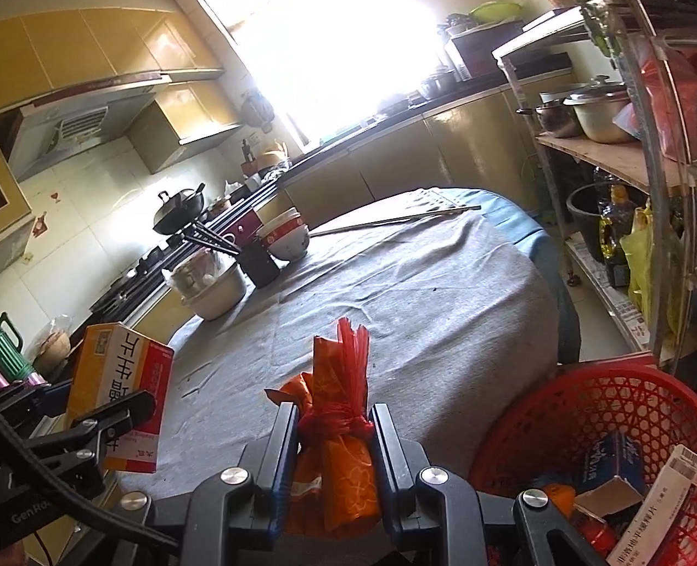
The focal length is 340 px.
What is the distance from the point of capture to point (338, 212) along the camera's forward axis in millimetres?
1825

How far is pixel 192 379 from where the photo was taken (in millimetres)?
547

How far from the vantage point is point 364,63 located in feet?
6.19

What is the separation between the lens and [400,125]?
1528mm

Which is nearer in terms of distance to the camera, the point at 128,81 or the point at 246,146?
the point at 128,81

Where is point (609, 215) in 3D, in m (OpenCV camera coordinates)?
(0.649, -0.191, 0.646)

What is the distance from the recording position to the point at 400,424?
26.0cm

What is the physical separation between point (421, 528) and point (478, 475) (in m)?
0.22

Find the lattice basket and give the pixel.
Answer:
(615, 402)

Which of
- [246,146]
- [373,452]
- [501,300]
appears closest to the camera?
[373,452]

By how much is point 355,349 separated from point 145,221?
72.99 inches

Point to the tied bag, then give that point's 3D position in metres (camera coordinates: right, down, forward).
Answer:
[341,452], at (-0.002, 0.049, 0.089)

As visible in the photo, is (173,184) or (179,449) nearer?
(179,449)

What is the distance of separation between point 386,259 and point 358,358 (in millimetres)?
452

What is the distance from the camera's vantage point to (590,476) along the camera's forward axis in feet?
0.70

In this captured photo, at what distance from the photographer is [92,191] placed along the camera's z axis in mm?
1296

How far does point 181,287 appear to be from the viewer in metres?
0.75

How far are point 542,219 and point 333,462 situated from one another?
181.4cm

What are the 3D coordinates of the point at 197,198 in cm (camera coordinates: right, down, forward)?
(-70.0, -41.6, 144.5)
